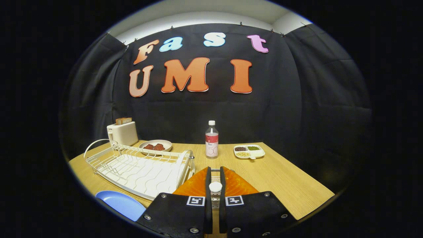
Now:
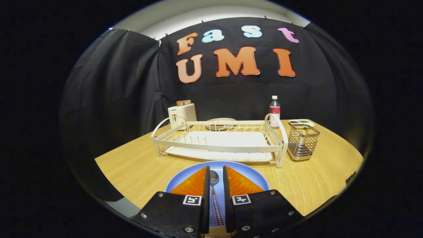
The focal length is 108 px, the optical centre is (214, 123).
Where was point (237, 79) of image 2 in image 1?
[182, 95]
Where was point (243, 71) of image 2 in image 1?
[190, 87]
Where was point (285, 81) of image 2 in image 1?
[238, 98]
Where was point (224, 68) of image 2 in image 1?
[170, 82]
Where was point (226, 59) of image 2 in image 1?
[174, 73]
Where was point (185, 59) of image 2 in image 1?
[138, 69]
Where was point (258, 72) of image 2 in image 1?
[206, 88]
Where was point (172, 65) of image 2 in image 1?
[127, 75]
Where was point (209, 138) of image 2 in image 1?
[132, 167]
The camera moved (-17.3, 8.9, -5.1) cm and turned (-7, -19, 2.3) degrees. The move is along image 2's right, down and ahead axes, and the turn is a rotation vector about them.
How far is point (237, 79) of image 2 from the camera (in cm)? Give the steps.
Match in image 1: (182, 95)
Lens distortion: too large to triangulate
Depth by eye ≈ 74.7 cm
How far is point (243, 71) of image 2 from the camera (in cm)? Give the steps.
Match in image 1: (190, 87)
Lens distortion: too large to triangulate
Depth by eye ≈ 71.1 cm
